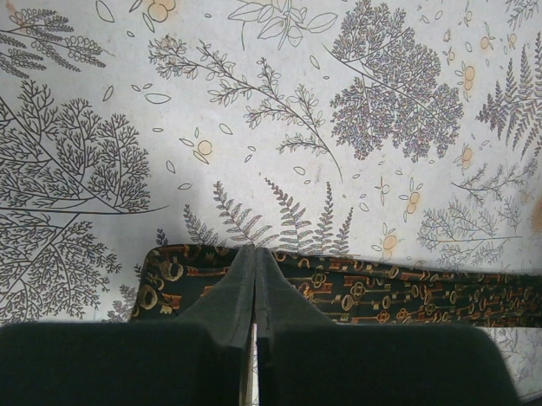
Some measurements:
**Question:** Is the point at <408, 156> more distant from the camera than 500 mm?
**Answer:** no

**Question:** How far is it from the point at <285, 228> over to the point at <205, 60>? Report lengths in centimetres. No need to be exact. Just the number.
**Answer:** 10

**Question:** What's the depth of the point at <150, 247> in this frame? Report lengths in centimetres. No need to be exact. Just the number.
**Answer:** 18

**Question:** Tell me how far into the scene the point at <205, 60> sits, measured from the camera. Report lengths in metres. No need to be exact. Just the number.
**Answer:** 0.17

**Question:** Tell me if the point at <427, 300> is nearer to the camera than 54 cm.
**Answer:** yes

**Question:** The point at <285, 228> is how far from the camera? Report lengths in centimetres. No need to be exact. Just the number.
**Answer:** 22

